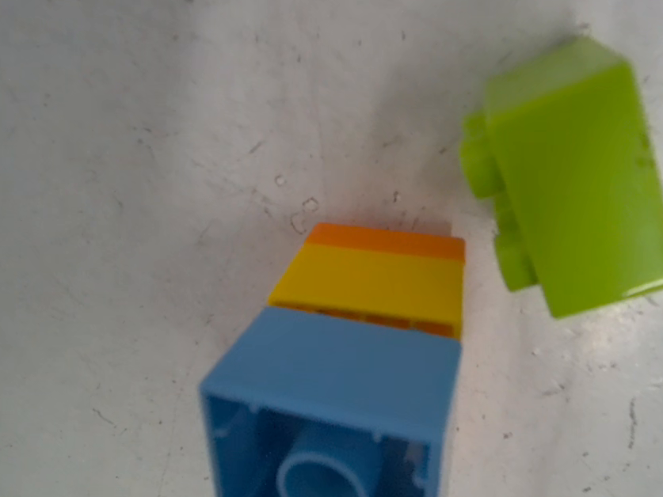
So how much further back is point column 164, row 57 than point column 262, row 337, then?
28 mm

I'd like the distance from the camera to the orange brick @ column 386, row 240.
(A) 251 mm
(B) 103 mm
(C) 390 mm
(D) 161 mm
B

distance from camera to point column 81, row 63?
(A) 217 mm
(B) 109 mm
B

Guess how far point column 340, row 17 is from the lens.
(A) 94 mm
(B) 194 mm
A

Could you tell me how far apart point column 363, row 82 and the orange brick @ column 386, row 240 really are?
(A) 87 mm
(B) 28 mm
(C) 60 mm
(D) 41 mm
B

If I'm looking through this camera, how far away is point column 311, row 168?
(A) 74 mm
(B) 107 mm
B

